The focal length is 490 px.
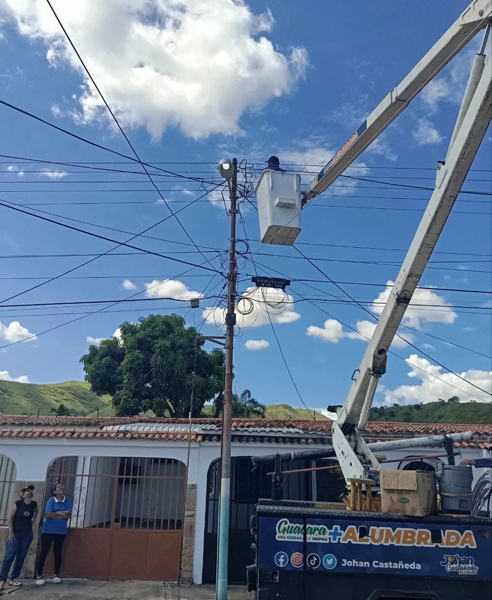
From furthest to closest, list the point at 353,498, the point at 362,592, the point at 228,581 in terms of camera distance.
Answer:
the point at 228,581 > the point at 353,498 > the point at 362,592

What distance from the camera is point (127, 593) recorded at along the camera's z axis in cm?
862

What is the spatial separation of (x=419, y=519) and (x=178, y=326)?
20.9 m

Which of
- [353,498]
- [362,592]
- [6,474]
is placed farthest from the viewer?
[6,474]

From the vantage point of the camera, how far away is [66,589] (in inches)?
345

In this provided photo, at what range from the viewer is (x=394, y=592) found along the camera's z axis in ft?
16.0

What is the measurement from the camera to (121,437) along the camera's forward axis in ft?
32.2

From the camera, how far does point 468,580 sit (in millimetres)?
4859

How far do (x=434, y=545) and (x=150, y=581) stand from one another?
648 cm

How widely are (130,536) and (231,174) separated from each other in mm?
7446

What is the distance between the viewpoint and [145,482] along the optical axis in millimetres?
12500

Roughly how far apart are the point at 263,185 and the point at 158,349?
681 inches

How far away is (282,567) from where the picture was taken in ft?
16.4

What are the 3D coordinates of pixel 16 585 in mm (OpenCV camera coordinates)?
(-4112, 5112, 8805)

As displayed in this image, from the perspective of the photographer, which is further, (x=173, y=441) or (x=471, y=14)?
(x=173, y=441)

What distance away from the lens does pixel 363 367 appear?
6586mm

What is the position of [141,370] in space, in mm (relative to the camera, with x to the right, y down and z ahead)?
(-5075, 3425, 23938)

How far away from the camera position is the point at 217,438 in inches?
388

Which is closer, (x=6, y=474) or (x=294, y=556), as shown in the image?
(x=294, y=556)

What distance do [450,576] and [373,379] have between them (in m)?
2.37

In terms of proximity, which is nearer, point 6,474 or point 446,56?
point 446,56

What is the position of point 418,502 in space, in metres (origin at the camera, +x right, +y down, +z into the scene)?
(1.79, 2.10, 5.12)

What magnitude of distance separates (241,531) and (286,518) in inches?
210
